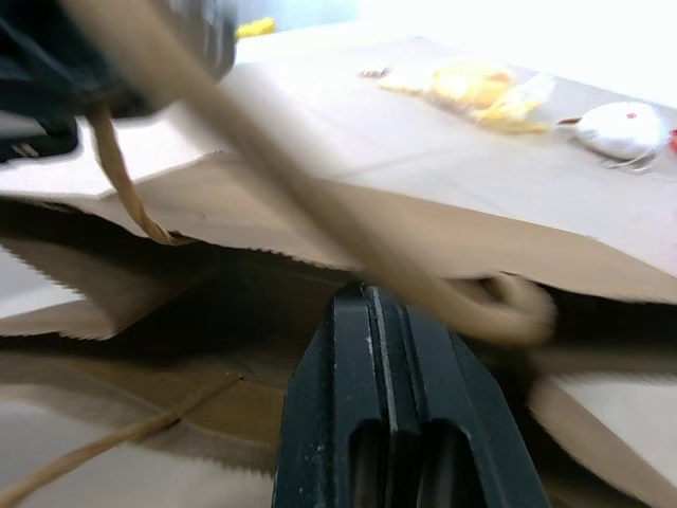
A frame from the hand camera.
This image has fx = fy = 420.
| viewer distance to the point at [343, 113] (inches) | 18.1 |
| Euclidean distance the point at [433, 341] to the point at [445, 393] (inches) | 0.4 |
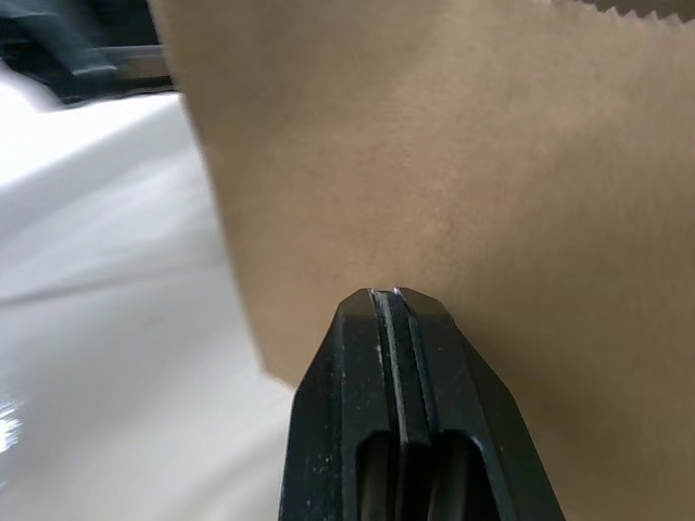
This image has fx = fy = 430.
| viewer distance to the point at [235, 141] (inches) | 3.9 |
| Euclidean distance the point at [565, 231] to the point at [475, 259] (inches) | 0.7 |
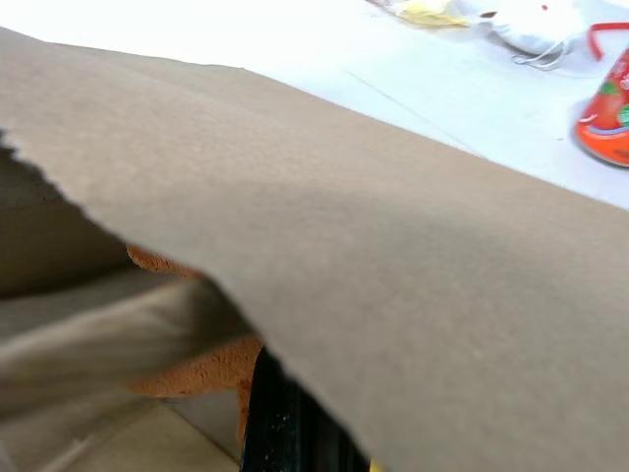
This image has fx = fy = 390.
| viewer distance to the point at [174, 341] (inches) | 2.8 |
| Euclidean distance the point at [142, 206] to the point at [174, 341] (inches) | 1.1 |
